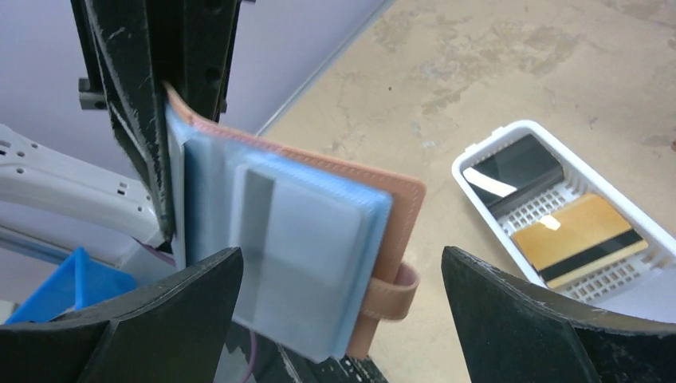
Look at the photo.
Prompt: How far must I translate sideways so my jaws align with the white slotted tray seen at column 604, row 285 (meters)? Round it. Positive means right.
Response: 0.24

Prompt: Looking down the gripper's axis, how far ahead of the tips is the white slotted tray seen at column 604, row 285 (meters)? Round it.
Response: 0.07

